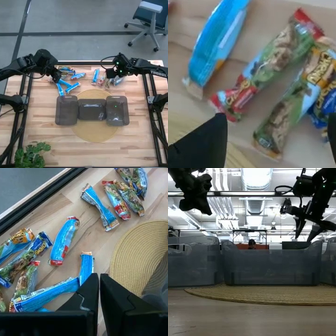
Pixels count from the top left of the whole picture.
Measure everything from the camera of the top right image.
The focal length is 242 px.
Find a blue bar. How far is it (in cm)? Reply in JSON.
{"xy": [217, 30], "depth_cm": 24.6}
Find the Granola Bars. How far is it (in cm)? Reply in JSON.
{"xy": [303, 89], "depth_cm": 22.1}
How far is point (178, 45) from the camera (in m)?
0.287
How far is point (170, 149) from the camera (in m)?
0.070
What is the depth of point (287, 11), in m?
0.254
